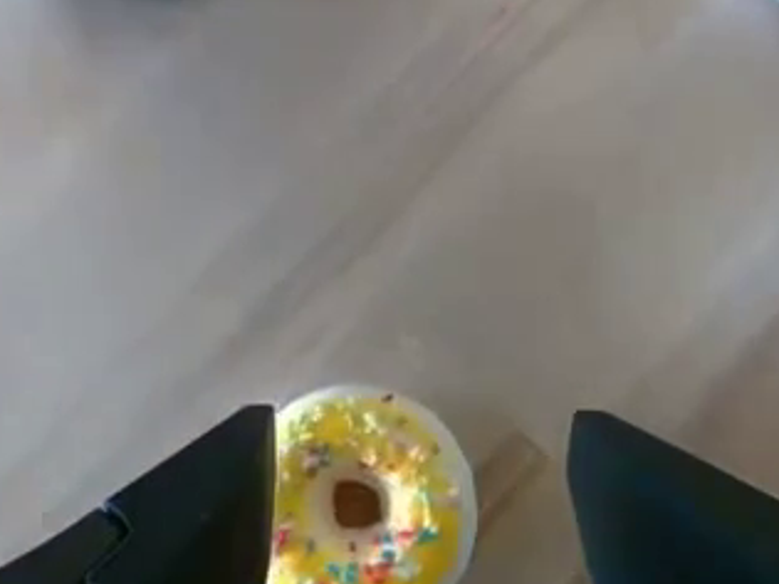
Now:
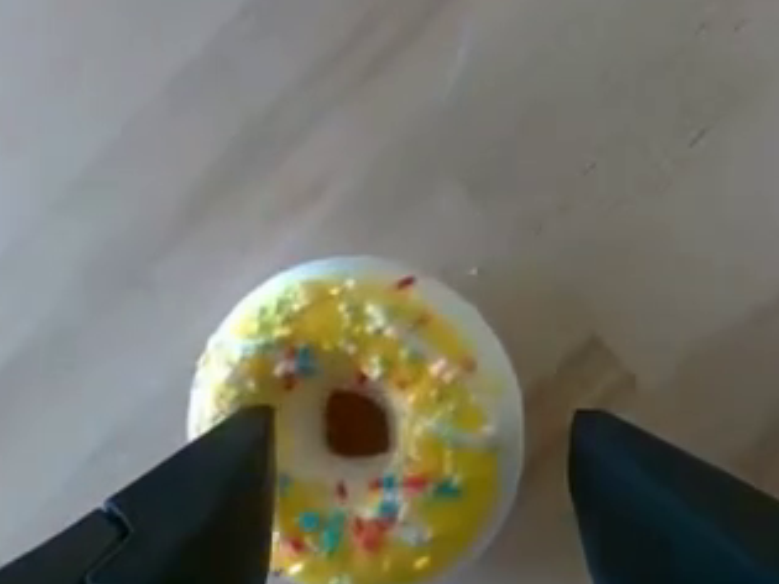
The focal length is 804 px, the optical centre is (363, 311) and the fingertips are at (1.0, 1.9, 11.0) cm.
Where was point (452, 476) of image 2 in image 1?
[430, 526]
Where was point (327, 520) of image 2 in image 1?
[344, 568]
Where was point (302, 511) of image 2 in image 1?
[326, 562]
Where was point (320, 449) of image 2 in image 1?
[333, 521]
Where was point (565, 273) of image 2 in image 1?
[491, 390]
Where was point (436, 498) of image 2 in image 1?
[420, 543]
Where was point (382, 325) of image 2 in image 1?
[375, 427]
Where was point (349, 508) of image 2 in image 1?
[359, 558]
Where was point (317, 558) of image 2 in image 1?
out of view
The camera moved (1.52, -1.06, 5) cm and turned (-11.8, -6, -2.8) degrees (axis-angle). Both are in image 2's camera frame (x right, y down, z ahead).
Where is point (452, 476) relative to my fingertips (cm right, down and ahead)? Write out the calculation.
In image 1: (430, 526)
Lens distortion: small
Corrected for the turn = (430, 526) rotated by (11.8, 6, 2.8) degrees = (506, 362)
Disparity in y = 362 - 476 = -114 px
Pixels from centre = 362 - 311 = 51 px
Depth = (focal length · move down - pixels from centre · move ahead) / disparity = (804 · (-1.06) - 51 · 5) / (-114) = (-852.24 - 255) / (-114) = -1107.24 / (-114) = 9.7 cm
Right of the camera = (x - centre x) · depth / focal length = (452 - 363) · 9.7 / 804 = 1.1 cm
Down from the camera = (y - centre y) · depth / focal length = (476 - 311) · 9.7 / 804 = 2.0 cm
From the fingertips = (right, down, depth) - fingertips = (1.1, 2.0, 9.7) - (1.0, 1.9, 11.0) = (0.1, 0.1, -1.3) cm
Between the fingers? yes
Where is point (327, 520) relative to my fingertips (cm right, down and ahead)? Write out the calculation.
In image 1: (344, 568)
Lens distortion: small
Corrected for the turn = (344, 568) rotated by (11.8, 6, 2.8) degrees = (420, 396)
Disparity in y = 396 - 520 = -124 px
Pixels from centre = 396 - 311 = 85 px
Depth = (focal length · move down - pixels from centre · move ahead) / disparity = (804 · (-1.06) - 85 · 5) / (-124) = (-852.24 - 425) / (-124) = -1277.24 / (-124) = 10.3 cm
Right of the camera = (x - centre x) · depth / focal length = (327 - 363) · 10.3 / 804 = -0.5 cm
Down from the camera = (y - centre y) · depth / focal length = (520 - 311) · 10.3 / 804 = 2.7 cm
From the fingertips = (right, down, depth) - fingertips = (-0.5, 2.7, 10.3) - (1.0, 1.9, 11.0) = (-1.5, 0.8, -0.7) cm
Between the fingers? yes
